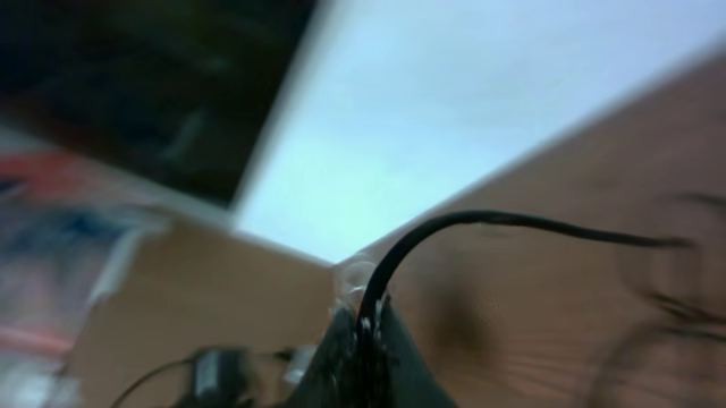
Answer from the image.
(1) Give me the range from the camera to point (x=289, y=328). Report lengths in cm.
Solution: 113 centimetres
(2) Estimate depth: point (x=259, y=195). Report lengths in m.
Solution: 0.90 metres
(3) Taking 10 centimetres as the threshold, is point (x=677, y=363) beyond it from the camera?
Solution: Yep
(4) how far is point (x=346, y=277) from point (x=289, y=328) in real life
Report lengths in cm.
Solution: 24 centimetres
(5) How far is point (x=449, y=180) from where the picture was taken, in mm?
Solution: 693 millimetres
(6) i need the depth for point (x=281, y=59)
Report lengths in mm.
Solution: 660 millimetres
